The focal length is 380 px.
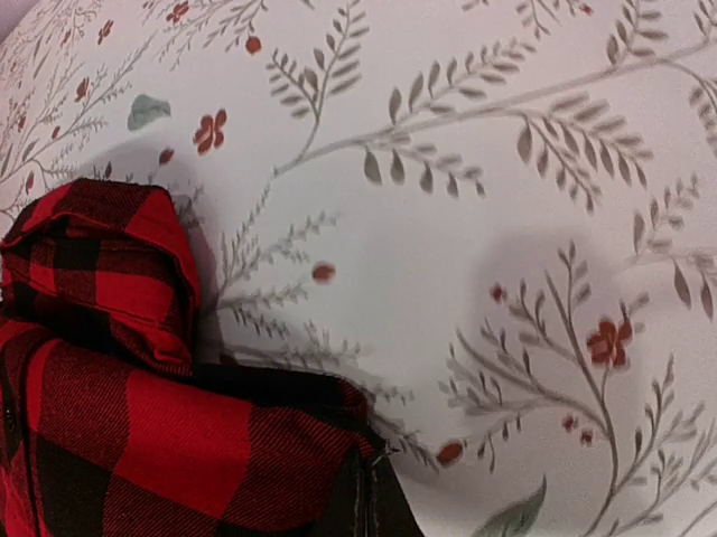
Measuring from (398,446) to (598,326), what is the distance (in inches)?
2.45

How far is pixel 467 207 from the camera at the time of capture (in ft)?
0.312

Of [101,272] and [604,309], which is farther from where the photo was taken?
[101,272]

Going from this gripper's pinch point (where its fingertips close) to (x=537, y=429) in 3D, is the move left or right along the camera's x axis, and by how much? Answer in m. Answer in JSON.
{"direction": "right", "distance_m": 0.044}

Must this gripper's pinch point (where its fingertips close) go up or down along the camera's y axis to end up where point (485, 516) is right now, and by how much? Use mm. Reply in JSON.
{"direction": "down", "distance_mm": 18}

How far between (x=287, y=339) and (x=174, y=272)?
0.040 meters

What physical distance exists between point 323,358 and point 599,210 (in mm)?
85

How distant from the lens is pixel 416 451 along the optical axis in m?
0.096

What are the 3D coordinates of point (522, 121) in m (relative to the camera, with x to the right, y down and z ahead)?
(0.043, -0.039, 0.091)

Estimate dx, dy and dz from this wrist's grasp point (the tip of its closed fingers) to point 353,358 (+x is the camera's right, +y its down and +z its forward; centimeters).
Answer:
(-0.3, -2.7, 1.0)

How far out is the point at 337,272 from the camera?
10.6 cm

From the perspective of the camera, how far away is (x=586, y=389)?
0.270ft

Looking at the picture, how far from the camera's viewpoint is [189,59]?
5.23 inches

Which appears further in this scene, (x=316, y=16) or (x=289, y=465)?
(x=316, y=16)

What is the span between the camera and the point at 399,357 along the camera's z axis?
0.324 ft

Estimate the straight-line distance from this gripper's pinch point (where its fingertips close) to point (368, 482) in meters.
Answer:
0.020

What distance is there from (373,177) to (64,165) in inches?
7.13

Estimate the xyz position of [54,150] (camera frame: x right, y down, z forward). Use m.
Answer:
(-0.183, -0.069, 0.170)

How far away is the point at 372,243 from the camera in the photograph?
10.3 cm

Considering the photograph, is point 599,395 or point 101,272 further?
point 101,272

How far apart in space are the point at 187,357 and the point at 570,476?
0.115 metres

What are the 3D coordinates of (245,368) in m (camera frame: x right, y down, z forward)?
(-0.033, 0.029, 0.104)

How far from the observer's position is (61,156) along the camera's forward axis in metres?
0.166

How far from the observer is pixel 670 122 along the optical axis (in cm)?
7.6

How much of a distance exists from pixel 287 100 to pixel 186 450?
11.0cm
